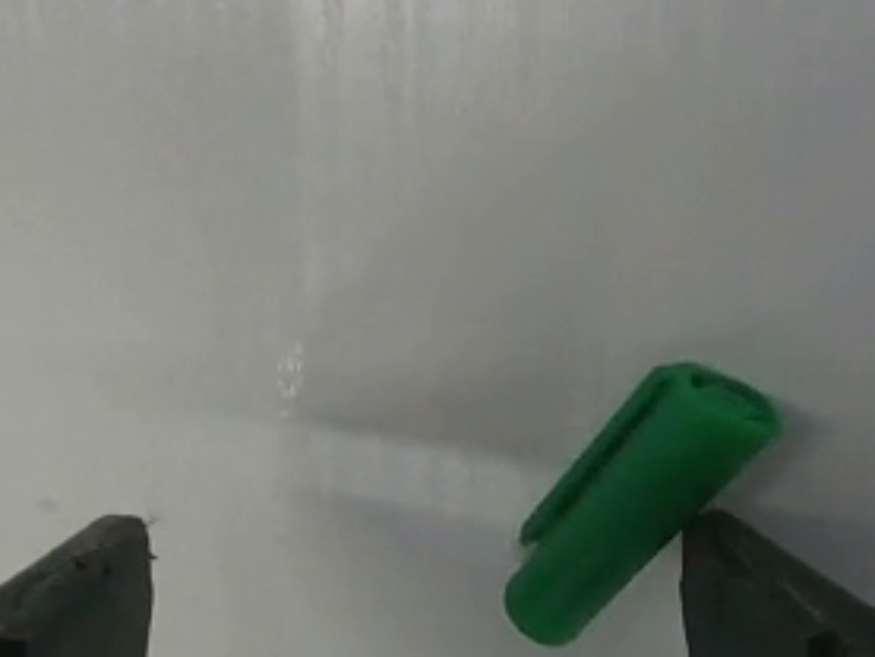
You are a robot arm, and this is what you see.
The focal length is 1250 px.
Measure the width of the small green plastic cap from the image. [centimetres]
Answer: 1.4 cm
